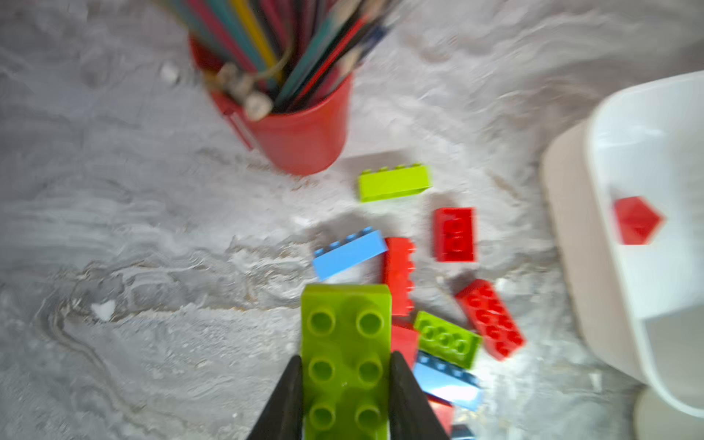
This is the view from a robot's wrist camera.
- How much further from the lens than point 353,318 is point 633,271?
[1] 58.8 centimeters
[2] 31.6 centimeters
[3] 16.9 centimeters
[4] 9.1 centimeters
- 3
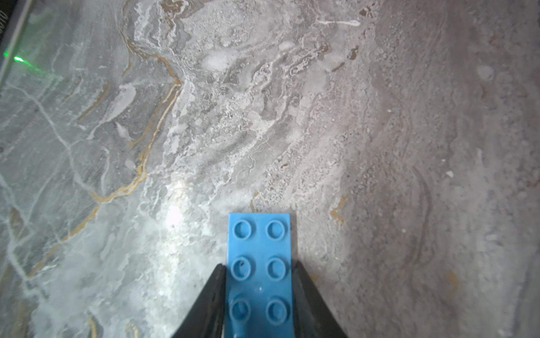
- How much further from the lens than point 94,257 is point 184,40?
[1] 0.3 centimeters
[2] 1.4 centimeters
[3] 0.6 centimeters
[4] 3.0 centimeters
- 4
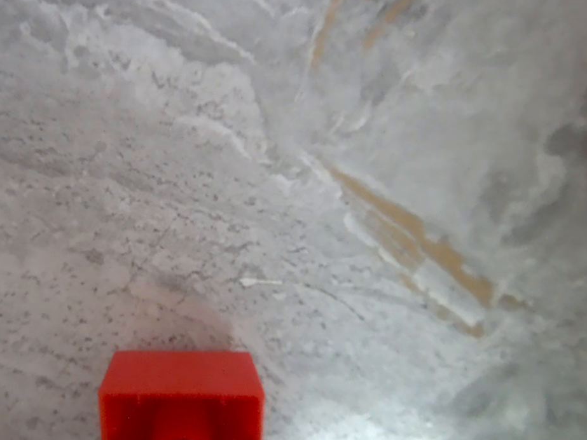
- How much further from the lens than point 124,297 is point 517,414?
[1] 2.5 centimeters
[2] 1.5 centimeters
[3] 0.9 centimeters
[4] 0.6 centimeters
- 1
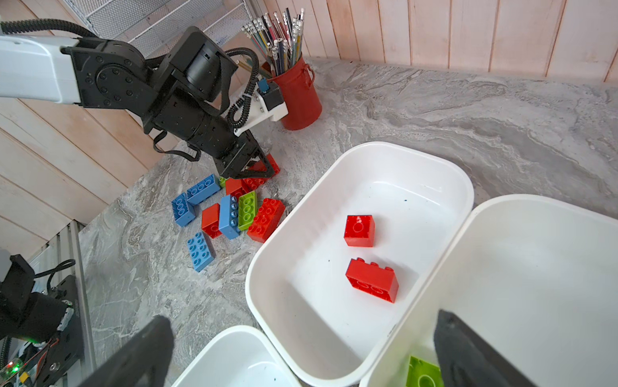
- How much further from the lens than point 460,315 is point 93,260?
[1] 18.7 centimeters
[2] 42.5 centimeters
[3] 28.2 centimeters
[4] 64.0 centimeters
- 3
